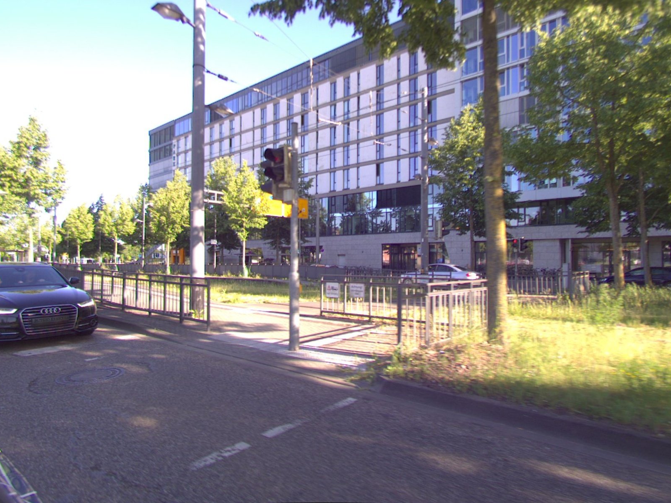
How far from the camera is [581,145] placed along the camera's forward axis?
14.5 meters

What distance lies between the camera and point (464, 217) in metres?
29.9

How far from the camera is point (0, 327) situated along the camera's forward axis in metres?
7.35

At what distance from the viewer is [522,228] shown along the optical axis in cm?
3923

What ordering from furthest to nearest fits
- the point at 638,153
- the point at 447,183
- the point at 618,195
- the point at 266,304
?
the point at 447,183
the point at 618,195
the point at 638,153
the point at 266,304

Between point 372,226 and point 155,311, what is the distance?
42554mm

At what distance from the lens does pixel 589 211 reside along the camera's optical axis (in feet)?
82.4

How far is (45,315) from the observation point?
7.80m

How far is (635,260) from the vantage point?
41.4 metres

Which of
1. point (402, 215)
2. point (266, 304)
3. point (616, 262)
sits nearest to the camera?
point (266, 304)

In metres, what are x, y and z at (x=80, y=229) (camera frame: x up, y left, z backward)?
(2.29, 27.68, -44.84)

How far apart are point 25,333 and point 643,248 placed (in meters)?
48.8

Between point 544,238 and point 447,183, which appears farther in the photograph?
point 544,238

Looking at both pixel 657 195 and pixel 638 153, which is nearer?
pixel 638 153

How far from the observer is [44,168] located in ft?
57.4

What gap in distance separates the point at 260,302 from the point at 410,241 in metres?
36.1

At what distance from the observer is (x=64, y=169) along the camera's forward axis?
18375 millimetres

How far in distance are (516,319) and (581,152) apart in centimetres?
767

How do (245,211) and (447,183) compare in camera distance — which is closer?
(245,211)

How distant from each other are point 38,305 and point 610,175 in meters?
26.7

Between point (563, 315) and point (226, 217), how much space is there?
4118cm

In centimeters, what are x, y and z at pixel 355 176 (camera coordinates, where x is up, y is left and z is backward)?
(912, -240, -5232)

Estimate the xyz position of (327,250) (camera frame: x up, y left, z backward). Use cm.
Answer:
(20, 108, -5501)
